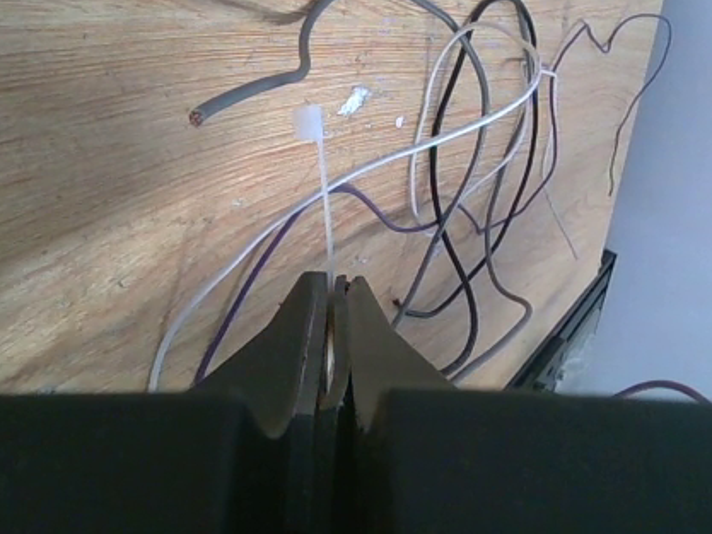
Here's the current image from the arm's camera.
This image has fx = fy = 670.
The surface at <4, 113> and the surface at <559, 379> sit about 622 millimetres from each other.
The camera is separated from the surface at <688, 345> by 776 millimetres.
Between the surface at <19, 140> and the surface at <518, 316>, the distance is 411 millimetres.
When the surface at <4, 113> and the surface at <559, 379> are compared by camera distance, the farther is the surface at <559, 379>.
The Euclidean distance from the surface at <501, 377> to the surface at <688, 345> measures 389 millimetres.
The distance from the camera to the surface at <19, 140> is 120 millimetres.
